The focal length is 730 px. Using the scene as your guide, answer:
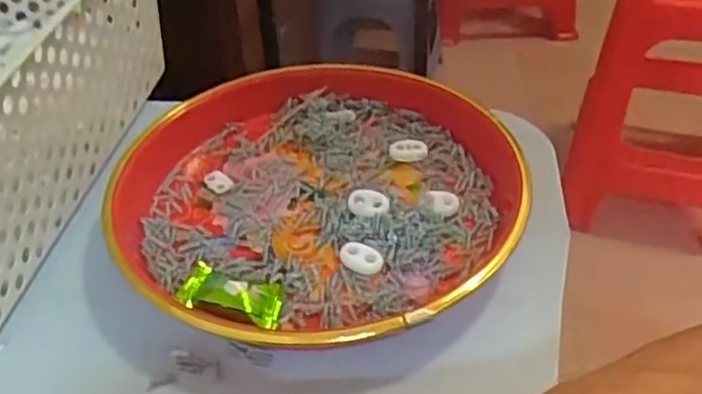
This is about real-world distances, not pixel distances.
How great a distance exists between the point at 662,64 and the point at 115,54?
1471 mm

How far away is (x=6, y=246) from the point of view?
348 millimetres

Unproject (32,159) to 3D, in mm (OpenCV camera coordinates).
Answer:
(-160, -19, 366)

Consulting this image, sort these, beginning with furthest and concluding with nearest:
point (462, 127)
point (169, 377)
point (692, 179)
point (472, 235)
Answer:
1. point (692, 179)
2. point (462, 127)
3. point (472, 235)
4. point (169, 377)

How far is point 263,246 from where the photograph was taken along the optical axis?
0.386 metres

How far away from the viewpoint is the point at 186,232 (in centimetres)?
39.7

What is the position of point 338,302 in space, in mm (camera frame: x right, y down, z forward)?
(-6, 51, 353)

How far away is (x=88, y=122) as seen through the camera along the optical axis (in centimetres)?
42.2

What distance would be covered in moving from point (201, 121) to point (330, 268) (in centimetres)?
14.8

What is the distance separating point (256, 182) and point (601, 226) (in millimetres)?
1205

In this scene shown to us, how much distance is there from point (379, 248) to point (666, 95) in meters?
1.620

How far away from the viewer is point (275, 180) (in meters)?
0.428

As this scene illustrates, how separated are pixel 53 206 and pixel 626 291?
3.940 ft

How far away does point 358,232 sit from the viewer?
38.0 cm

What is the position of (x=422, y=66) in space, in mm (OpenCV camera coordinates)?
(247, -454, 2526)

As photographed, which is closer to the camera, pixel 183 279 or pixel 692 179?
pixel 183 279

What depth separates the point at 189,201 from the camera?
420 millimetres

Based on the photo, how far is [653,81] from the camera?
174.7 cm

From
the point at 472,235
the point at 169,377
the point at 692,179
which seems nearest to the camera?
the point at 169,377

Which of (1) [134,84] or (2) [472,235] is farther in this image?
(1) [134,84]

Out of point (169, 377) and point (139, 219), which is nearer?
point (169, 377)

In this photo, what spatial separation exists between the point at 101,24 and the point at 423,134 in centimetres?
20.1

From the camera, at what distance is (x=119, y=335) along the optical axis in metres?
0.352
